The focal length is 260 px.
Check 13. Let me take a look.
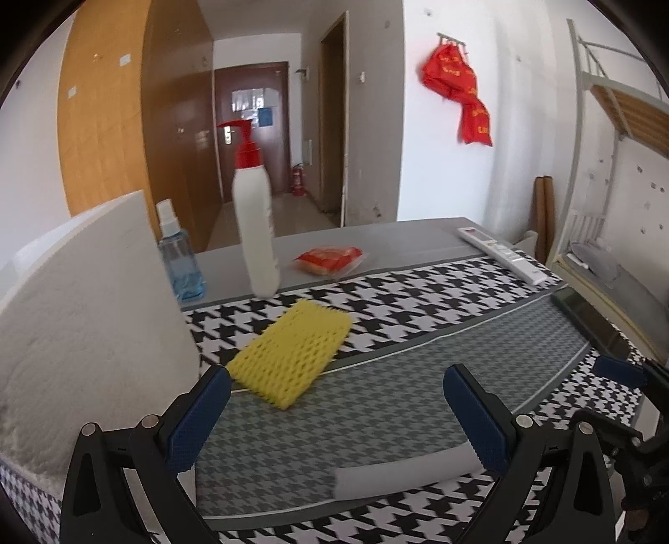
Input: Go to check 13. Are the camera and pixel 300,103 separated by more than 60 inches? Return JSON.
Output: {"value": true}
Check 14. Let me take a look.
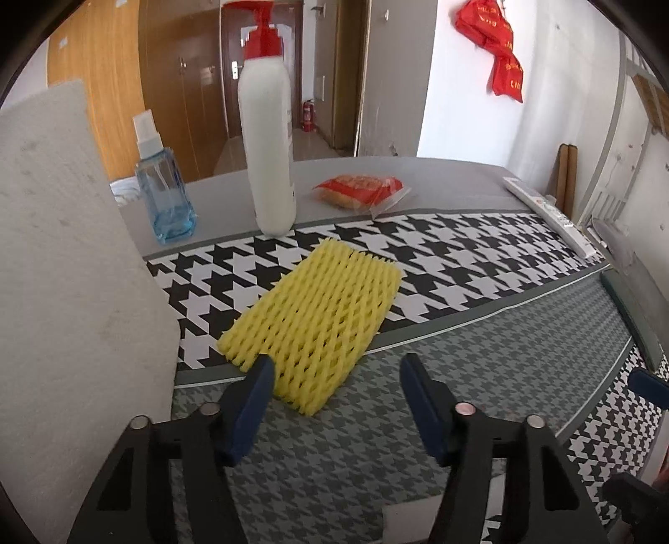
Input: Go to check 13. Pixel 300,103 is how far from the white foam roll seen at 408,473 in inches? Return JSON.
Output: {"value_in": 152.6}
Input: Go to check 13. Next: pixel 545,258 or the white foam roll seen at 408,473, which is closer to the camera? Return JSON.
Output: {"value": "white foam roll seen at 408,473"}
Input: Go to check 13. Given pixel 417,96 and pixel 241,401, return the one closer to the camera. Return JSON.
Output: {"value": "pixel 241,401"}
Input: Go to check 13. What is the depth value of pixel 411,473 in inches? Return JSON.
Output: {"value_in": 5.0}
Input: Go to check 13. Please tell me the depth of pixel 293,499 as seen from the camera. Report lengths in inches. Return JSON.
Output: {"value_in": 4.8}
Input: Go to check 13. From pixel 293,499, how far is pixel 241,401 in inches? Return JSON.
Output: {"value_in": 3.5}
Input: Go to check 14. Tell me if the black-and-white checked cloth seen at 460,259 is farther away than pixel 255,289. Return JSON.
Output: {"value": true}
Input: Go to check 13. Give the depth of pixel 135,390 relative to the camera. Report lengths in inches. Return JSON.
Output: {"value_in": 3.4}
